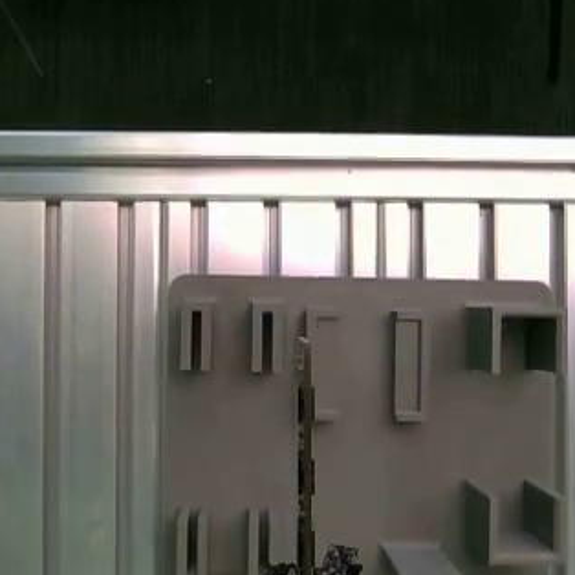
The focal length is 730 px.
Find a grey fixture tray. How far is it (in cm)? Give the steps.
Location: (433, 372)
Endpoints: (161, 466), (553, 473)
Apparent size = √((553 - 161)² + (473 - 466)²) = 392 px
True size ≈ 21.2 cm
Depth = focal length × true size / apparent size = 730 × 21.2 / 392 = 39.5 cm
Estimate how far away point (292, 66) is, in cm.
121.9
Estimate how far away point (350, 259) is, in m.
0.399
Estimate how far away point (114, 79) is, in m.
1.212
